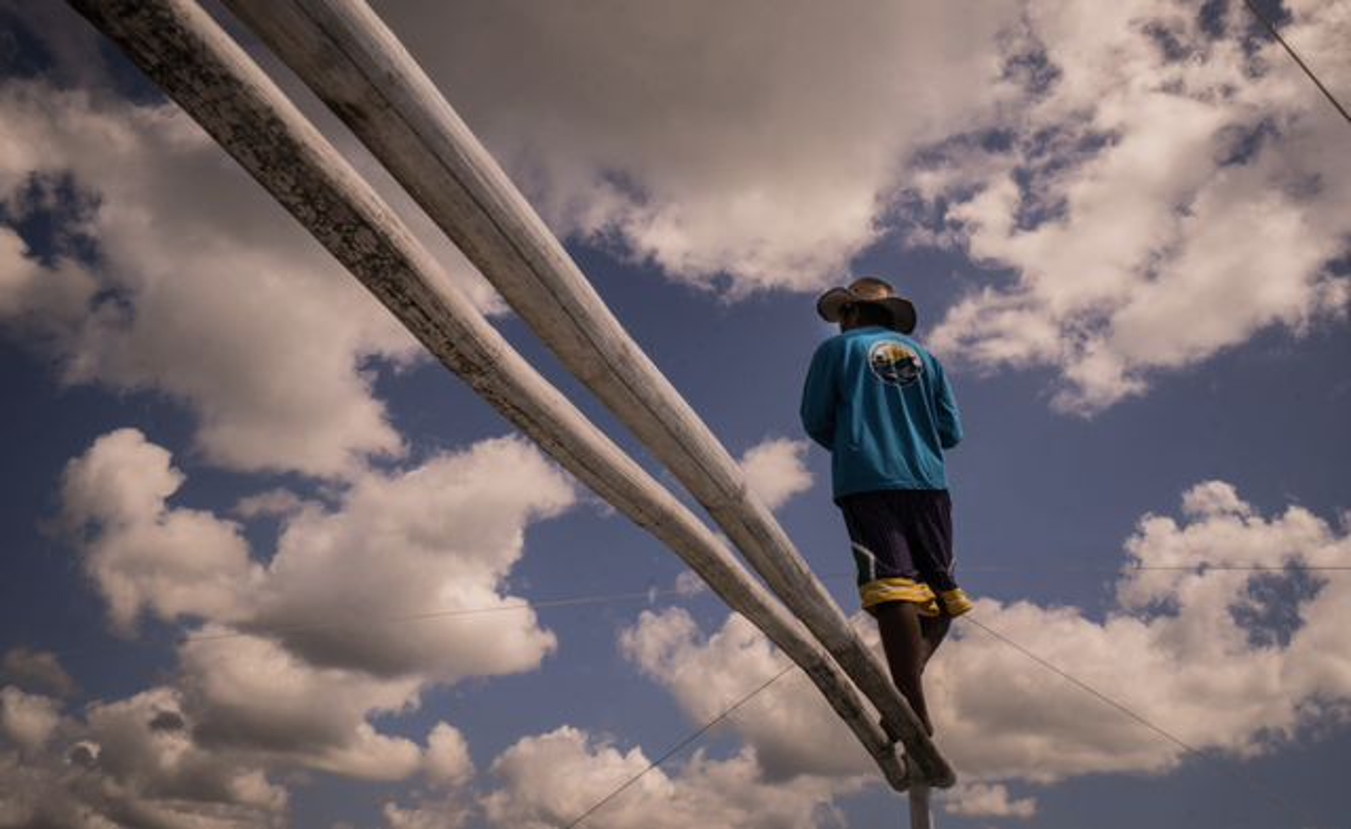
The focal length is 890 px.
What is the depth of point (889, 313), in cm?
361.2
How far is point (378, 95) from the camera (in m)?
1.357
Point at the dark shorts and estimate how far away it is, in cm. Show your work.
Position in the image: (904, 549)
Edges: (870, 492), (950, 614)
Apparent size = √((950 - 870)² + (614 - 492)²) = 146 px
Physical size ≈ 50.4 cm
Distance = focal length × physical size / apparent size = 890 × 50.4 / 146 = 307.2 cm
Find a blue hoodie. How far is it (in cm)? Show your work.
Position in the image: (881, 412)
Edges: (841, 334), (921, 488)
Apparent size = √((921 - 841)² + (488 - 334)²) = 174 px
Physical size ≈ 62.8 cm
Distance = focal length × physical size / apparent size = 890 × 62.8 / 174 = 321.2 cm
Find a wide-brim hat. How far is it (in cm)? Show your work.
Position in the image: (870, 296)
Edges: (822, 296), (912, 309)
Apparent size = √((912 - 822)² + (309 - 296)²) = 91 px
Physical size ≈ 37.7 cm
Distance = focal length × physical size / apparent size = 890 × 37.7 / 91 = 368.7 cm
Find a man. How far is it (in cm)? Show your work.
Position in the image: (891, 471)
Edges: (858, 281), (929, 733)
Apparent size = √((929 - 858)² + (733 - 281)²) = 458 px
Physical size ≈ 161.8 cm
Distance = focal length × physical size / apparent size = 890 × 161.8 / 458 = 314.4 cm
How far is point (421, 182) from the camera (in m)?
1.430
